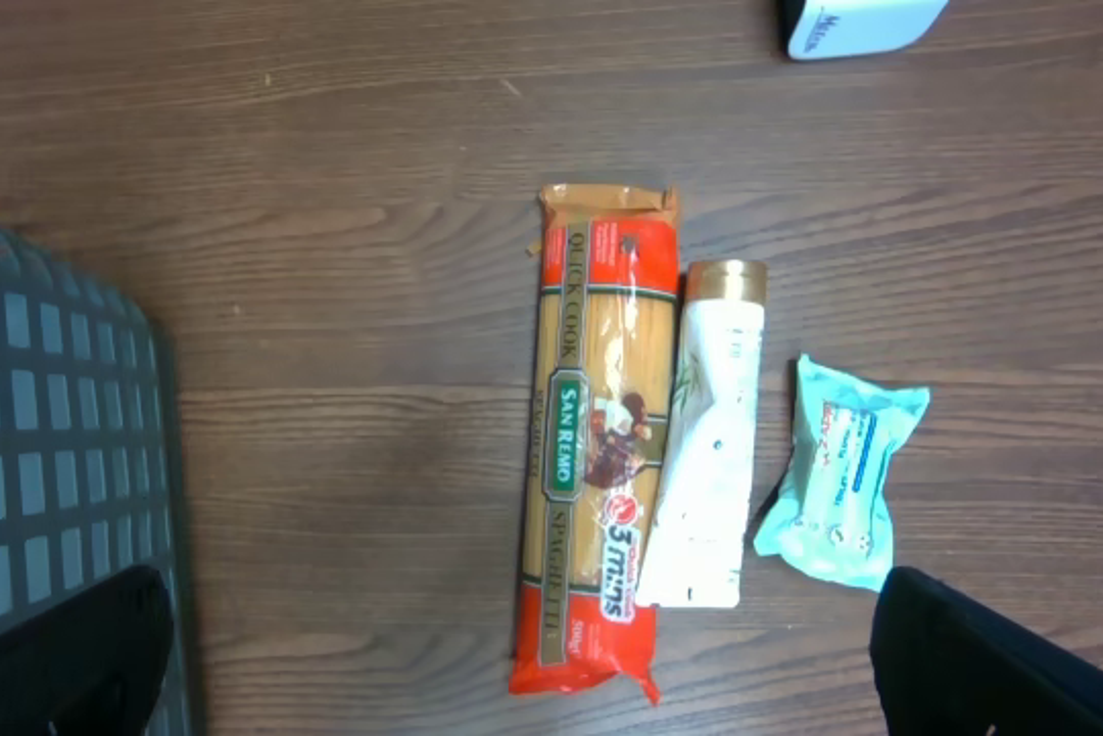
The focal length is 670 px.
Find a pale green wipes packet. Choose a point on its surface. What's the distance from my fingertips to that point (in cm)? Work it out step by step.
Where the fingertips would meet: pixel (503, 604), depth ≈ 9.5 cm
Pale green wipes packet: pixel (828, 530), depth ≈ 39.5 cm
Ahead = object depth - fingertip depth = 39.5 - 9.5 = 30.0 cm
Right of the fingertips ≈ 19.1 cm
Down from the fingertips ≈ 6.3 cm
Distance = sqrt(ahead^2 + right^2 + down^2) = sqrt(30.0^2 + 19.1^2 + 6.3^2) = 36.1 cm
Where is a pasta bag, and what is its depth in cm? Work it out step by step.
Location: (601, 397)
Opposite edges: (584, 688), (613, 188)
Size in pixels = sqrt((613 - 584)^2 + (688 - 188)^2) = 501 px
True size ≈ 30.9 cm
Depth = focal length * true size / size in pixels = 670 * 30.9 / 501 = 41.3 cm
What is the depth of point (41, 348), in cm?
31.4
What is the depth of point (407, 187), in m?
0.46
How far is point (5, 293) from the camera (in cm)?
29.2
